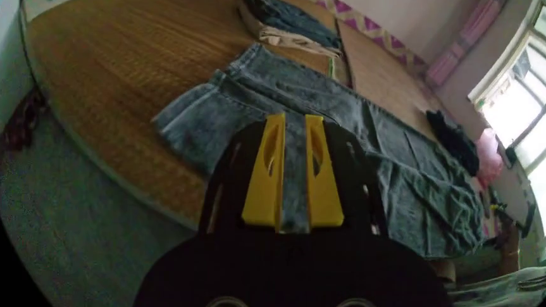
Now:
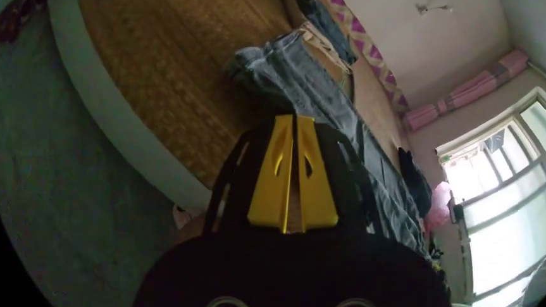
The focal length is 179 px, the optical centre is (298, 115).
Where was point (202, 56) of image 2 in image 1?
[153, 112]
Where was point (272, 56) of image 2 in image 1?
[226, 81]
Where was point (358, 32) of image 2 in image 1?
[345, 11]
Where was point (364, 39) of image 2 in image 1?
[353, 16]
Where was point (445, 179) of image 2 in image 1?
[487, 125]
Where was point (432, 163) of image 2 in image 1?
[469, 113]
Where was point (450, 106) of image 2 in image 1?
[465, 46]
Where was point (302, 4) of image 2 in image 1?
[257, 13]
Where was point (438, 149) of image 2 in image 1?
[470, 95]
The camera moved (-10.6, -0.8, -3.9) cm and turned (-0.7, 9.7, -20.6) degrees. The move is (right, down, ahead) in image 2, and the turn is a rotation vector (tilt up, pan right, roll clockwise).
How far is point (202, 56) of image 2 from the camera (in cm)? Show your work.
Same point in image 1: (153, 112)
Lens distortion: too large to triangulate
Estimated depth ≈ 22.0 cm
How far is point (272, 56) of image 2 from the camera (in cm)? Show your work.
Same point in image 1: (226, 81)
Lens distortion: small
Without the rotation = (226, 81) rotated by (0.7, -9.7, 20.6) degrees = (207, 45)
Shift in x = 207 - 272 = -65 px
Pixels from centre = 207 - 298 = -91 px
Depth = (focal length * move right - pixels from centre * move ahead) / shift = (179 * (-10.6) - (-91) * (-3.9)) / (-65) = (-1897.4 - 354.9) / (-65) = -2252.3 / (-65) = 34.7 cm
